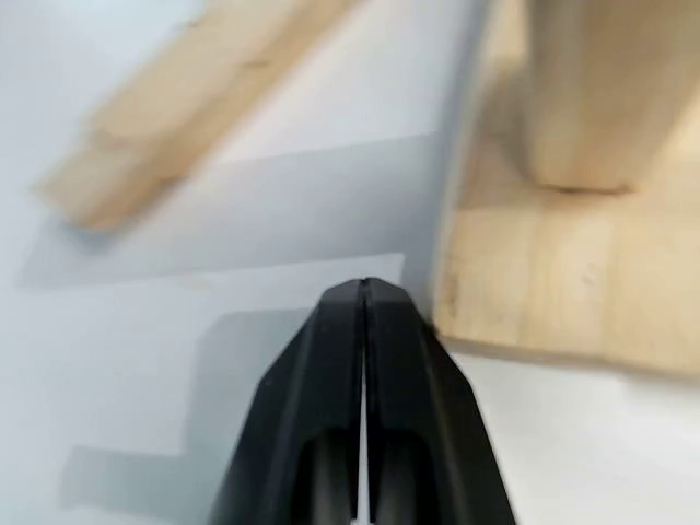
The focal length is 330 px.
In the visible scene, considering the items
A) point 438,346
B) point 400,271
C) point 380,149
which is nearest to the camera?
point 438,346

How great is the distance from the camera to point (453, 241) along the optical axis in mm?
92

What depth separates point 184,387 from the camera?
0.334 ft

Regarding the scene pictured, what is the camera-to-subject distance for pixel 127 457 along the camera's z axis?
0.098 m

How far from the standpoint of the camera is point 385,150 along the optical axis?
0.365ft

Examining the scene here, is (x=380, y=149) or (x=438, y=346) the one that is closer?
(x=438, y=346)

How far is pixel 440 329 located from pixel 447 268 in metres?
0.017

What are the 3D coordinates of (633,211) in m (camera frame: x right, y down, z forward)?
(0.070, -0.017, 0.084)

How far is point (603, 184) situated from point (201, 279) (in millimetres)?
122

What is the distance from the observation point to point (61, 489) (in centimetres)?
9.8

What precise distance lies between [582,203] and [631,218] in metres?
0.012

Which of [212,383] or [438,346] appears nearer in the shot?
[438,346]

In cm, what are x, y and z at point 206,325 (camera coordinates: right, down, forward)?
(-4.8, 1.5, 10.8)

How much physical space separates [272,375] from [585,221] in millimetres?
84

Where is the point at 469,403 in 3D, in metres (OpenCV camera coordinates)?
(0.021, 0.023, 0.061)

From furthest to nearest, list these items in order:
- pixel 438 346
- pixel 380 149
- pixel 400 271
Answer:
pixel 380 149
pixel 400 271
pixel 438 346

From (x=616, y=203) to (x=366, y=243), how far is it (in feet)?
0.214

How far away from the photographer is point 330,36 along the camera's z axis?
0.467 feet

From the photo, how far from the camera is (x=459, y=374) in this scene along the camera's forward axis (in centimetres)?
6.4

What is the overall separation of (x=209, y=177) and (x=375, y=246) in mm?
78

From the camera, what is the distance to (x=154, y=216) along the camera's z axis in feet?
0.423

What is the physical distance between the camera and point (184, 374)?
0.103 metres

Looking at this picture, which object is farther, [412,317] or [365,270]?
[365,270]
